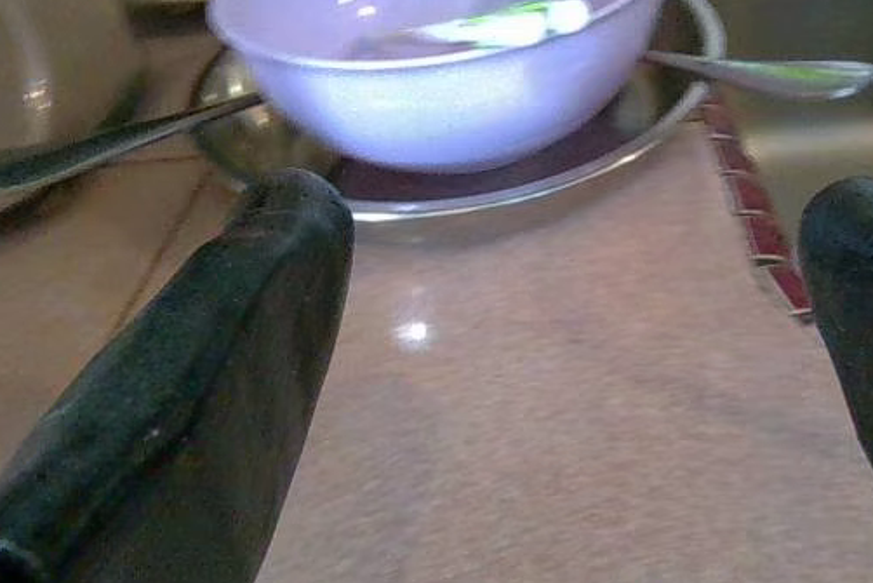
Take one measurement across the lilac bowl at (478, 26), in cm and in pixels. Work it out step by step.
Actual size: about 12.5 cm
Edges: (213, 26), (653, 26)
Size in the image = 653 - 213 = 440 px
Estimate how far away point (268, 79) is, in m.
0.188
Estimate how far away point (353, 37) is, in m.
0.264
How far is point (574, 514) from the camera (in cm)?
14.8
